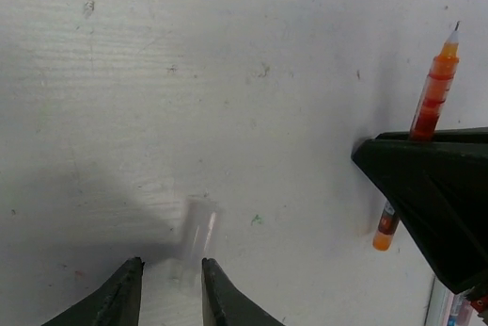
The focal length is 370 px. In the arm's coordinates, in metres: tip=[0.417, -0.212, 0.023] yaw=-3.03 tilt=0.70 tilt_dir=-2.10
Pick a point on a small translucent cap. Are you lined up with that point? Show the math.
Small translucent cap: pixel (196, 228)
Spot straight below the gripper: (163, 252)
Error right in the picture ≈ 0.016 m
Error up in the picture ≈ 0.008 m
Picture right, in the arm's axes = (cos(yaw), sin(yaw)) = (cos(-3.03), sin(-3.03)) = (-0.994, -0.111)
Picture up, in the arm's axes = (-sin(yaw), cos(yaw)) = (0.111, -0.994)
Move = error right * picture right + error up * picture up = 0.016 * (-0.994, -0.111) + 0.008 * (0.111, -0.994) = (-0.015, -0.010) m
Goal = tip + move = (0.417, -0.212) + (-0.015, -0.010) = (0.402, -0.222) m
Length of the move = sqrt((-0.015)^2 + (-0.010)^2) = 0.018 m
Lined up (within 0.02 m)? 0.018 < 0.02, so yes
